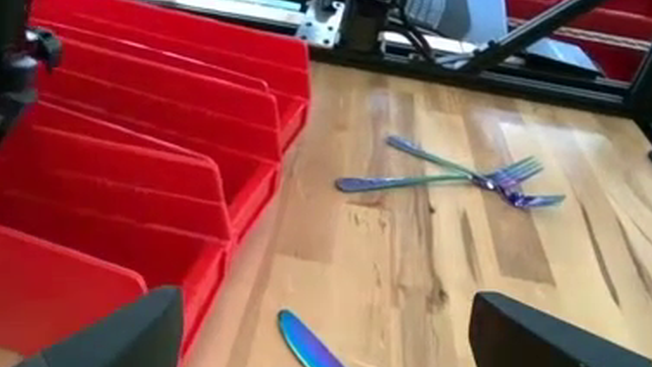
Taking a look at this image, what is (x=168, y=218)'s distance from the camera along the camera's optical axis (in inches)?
14.20

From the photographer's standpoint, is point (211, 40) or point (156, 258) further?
point (211, 40)

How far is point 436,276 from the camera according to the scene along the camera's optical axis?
1.389ft

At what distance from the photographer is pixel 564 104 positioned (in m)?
0.72

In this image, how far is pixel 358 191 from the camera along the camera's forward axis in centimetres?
49.3

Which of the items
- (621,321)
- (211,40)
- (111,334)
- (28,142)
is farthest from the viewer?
(211,40)

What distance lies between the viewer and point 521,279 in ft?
1.43

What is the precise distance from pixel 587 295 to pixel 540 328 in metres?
0.39

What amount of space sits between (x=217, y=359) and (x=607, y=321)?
28.3 centimetres

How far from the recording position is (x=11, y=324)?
293 mm

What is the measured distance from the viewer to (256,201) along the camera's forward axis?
400 mm

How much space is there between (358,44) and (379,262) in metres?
0.38

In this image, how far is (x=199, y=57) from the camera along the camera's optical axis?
538 millimetres

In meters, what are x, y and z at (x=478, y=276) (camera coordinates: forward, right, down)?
(0.432, 0.114, 0.071)

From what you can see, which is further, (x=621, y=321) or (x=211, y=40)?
(x=211, y=40)

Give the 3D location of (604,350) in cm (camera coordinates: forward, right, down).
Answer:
(7.9, 3.8, 2.3)

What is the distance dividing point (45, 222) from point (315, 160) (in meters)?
0.24

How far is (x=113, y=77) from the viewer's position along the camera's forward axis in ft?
1.44

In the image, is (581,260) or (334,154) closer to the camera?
(581,260)

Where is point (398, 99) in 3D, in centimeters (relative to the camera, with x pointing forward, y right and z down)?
(65.3, 8.1, -9.5)

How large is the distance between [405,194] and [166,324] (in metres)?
0.42

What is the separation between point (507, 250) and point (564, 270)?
45 millimetres

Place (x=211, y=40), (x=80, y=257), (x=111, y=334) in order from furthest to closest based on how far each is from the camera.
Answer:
(x=211, y=40) → (x=80, y=257) → (x=111, y=334)
